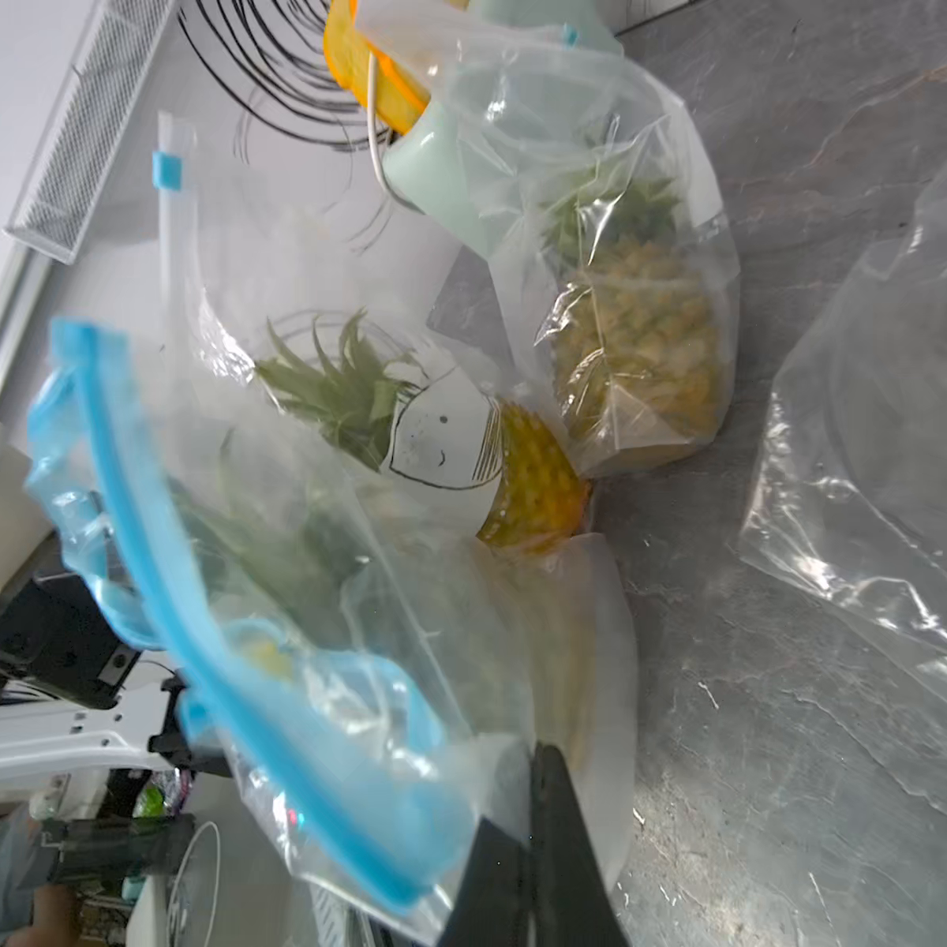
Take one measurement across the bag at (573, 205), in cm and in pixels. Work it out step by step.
True size ~ 13.6 cm
Edge pixels: (492, 243), (701, 146)
Size in the image = sqrt((701 - 492)**2 + (243 - 146)**2) = 230 px
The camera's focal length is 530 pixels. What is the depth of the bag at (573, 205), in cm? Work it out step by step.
Depth = focal length * true size / size in the image = 530 * 13.6 / 230 = 31.3 cm
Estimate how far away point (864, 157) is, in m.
0.310
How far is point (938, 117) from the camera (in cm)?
28.5
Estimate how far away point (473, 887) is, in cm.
6.3
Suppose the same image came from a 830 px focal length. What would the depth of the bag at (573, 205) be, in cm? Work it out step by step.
Depth = focal length * true size / size in the image = 830 * 13.6 / 230 = 49.1 cm
